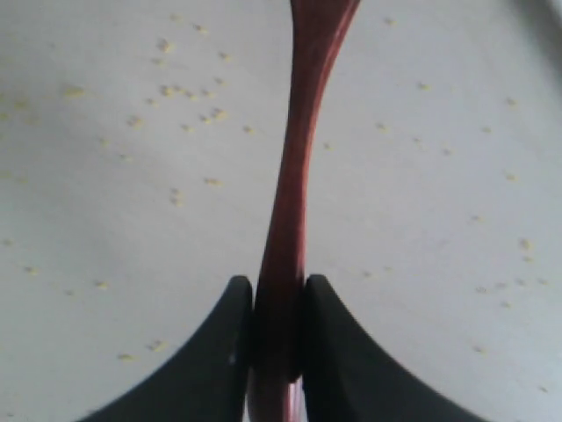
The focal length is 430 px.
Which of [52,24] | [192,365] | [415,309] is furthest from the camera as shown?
[415,309]

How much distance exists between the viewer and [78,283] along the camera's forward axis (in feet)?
0.489

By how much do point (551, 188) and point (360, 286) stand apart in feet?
0.263

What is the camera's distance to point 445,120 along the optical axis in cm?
15.5

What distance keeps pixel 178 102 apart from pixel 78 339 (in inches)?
3.50

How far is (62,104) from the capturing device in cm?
14.2

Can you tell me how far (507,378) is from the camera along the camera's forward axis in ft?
0.566

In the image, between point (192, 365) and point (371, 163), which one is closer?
point (192, 365)

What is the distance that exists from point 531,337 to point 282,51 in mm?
145

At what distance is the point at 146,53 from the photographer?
0.467 feet

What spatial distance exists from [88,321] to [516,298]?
0.520 feet

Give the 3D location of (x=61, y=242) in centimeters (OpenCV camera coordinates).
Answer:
(-7.3, 1.7, 14.7)

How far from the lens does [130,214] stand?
14.8 cm

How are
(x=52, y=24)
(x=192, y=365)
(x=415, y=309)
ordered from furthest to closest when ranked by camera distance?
(x=415, y=309) → (x=52, y=24) → (x=192, y=365)

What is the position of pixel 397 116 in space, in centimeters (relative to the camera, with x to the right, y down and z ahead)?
(4.2, -2.7, 15.3)

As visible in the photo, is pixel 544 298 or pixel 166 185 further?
pixel 544 298

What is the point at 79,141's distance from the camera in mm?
143

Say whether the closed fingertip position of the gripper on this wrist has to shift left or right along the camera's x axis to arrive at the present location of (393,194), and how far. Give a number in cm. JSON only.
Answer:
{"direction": "right", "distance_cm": 4.2}

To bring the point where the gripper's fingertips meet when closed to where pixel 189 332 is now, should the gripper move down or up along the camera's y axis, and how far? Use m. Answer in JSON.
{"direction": "down", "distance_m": 0.018}

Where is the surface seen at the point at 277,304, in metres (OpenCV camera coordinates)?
(0.000, 0.027, 0.103)

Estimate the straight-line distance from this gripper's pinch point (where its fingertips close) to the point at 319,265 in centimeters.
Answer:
4.1

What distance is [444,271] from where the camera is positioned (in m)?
0.163

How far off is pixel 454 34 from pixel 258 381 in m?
0.128

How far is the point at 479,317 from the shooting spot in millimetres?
167

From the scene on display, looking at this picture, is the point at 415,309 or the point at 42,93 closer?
the point at 42,93

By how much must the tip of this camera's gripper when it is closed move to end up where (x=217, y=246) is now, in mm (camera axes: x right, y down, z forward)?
(-21, -13, 33)
